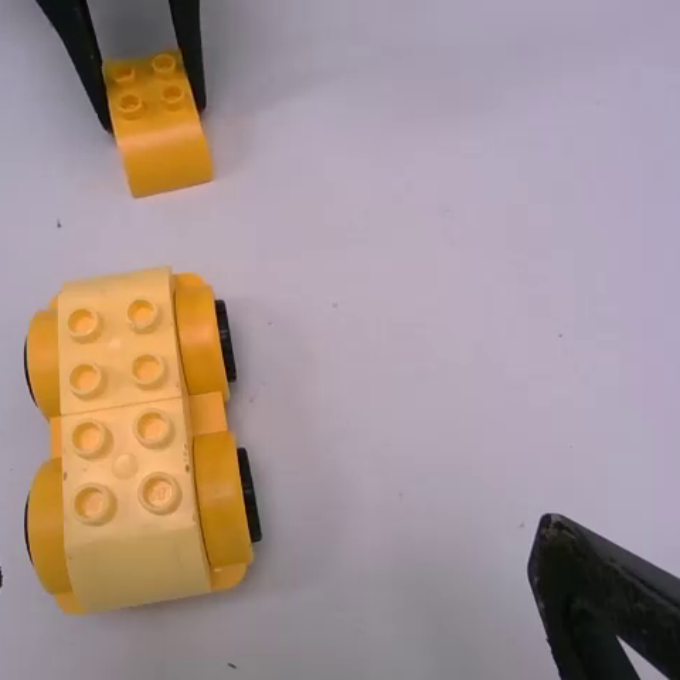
The horizontal offset in the image from the tool tip to the pale yellow plastic block at 119,360 is 3.8 cm to the left.
The forward distance from the fingertips along the approach axis to the pale yellow plastic block at 119,360 is 6.1 cm.
